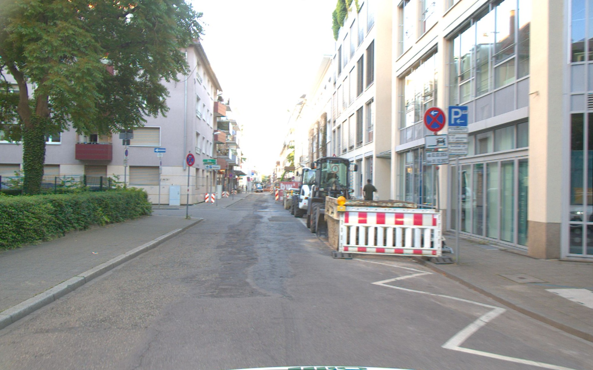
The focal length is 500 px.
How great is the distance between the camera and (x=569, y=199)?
10.7 m

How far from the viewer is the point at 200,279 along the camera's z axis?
8.04 meters

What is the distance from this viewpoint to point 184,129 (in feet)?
122

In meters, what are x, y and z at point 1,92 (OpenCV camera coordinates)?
(-13.70, -3.88, 22.75)

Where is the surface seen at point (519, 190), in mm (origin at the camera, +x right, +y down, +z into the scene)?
(5452, 200, 12485)

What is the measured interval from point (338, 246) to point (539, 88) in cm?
578

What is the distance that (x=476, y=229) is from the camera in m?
17.3

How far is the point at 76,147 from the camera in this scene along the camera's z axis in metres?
36.4

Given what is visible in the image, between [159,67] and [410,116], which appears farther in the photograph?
[410,116]

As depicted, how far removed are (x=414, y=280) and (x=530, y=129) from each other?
5.40 meters

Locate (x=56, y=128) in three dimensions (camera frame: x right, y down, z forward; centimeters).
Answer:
(-1117, -233, 2270)

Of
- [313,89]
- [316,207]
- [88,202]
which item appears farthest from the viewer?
[313,89]

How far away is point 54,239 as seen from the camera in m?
12.4

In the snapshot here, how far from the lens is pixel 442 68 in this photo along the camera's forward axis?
17319 mm

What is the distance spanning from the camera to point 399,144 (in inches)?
901

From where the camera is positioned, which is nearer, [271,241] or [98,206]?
[271,241]

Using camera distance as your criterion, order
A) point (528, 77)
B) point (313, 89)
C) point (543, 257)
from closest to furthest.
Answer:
point (543, 257)
point (528, 77)
point (313, 89)

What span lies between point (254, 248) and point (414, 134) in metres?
11.4

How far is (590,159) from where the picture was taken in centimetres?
1053

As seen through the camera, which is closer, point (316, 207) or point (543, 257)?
point (543, 257)

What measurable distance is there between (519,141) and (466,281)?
542 centimetres

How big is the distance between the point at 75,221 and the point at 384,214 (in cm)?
876

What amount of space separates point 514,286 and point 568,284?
90 cm
